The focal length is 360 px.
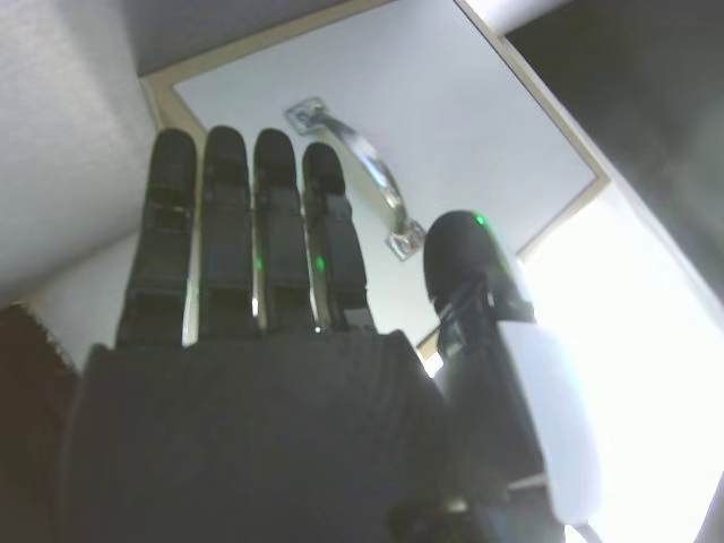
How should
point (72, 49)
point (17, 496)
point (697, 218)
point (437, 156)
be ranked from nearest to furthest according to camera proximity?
point (72, 49) < point (437, 156) < point (17, 496) < point (697, 218)

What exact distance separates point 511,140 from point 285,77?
19.4 centimetres

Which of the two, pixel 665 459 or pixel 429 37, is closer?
pixel 429 37

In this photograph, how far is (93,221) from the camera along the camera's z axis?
13.13 inches

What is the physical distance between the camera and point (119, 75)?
0.226 metres

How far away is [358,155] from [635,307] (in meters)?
0.503

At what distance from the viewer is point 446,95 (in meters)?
0.302

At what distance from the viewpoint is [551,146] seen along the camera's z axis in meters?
0.316

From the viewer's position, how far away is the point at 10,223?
10.52 inches

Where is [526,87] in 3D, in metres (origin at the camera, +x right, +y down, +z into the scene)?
(0.152, -0.191, 0.328)

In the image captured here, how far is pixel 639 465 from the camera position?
0.492 m

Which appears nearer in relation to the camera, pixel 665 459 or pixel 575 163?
pixel 575 163

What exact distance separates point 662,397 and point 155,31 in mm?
713

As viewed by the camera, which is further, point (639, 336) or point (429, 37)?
point (639, 336)

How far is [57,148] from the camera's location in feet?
0.790

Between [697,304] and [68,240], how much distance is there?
33.27 inches

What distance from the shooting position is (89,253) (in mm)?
373

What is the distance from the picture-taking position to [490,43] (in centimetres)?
33.3

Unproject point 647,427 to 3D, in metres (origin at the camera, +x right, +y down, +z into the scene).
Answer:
(0.409, 0.195, 0.497)

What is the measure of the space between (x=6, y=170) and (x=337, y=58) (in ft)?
0.821

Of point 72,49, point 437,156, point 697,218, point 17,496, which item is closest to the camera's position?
point 72,49

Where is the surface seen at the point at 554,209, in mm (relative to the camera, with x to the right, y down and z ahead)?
(161, -69, 300)

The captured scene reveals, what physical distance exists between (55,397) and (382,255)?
1.606ft
